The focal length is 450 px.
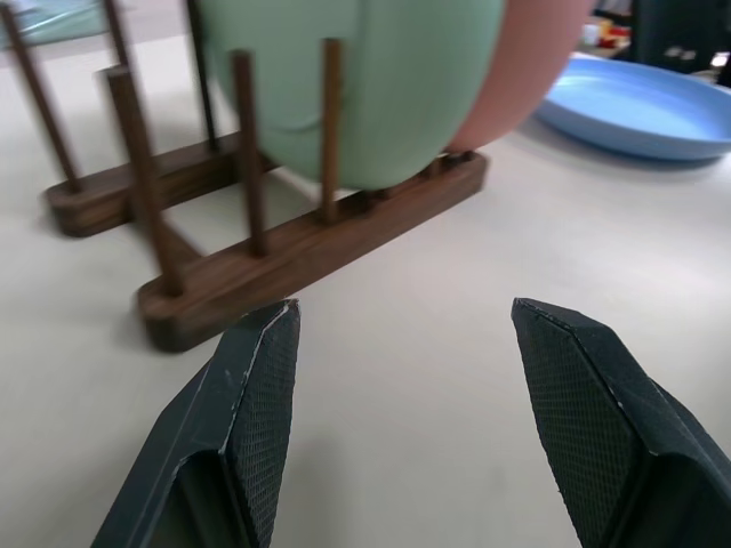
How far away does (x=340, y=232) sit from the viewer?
0.212 m

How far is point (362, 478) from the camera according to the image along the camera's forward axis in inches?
5.25

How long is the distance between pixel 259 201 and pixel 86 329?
0.273ft

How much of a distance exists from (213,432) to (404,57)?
0.446ft

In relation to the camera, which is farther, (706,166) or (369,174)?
(706,166)

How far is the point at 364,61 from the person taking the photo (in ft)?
0.518

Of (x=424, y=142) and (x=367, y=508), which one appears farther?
(x=424, y=142)

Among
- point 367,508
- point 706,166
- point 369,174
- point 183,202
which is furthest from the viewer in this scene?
point 706,166

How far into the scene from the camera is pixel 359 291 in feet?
0.671

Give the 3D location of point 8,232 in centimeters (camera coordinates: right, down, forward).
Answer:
(-17.3, -2.1, 21.4)

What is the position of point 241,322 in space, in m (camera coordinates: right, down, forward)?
(-0.024, 0.009, 0.086)

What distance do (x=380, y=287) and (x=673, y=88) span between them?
0.411 m

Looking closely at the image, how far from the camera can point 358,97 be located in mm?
168

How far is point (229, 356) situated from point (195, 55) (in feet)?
0.677

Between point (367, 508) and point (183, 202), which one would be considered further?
point (183, 202)

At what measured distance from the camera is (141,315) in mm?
165

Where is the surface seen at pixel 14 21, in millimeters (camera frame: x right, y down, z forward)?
(-138, -100, 174)

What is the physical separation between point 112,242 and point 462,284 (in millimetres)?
170

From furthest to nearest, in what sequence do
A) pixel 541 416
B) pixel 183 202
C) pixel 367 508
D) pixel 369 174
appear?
pixel 183 202 → pixel 369 174 → pixel 367 508 → pixel 541 416

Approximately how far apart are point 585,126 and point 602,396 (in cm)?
32.0

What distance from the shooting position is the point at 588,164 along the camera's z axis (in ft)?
1.065

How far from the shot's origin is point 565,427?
7.9 cm

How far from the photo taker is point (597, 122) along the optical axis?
1.062 feet
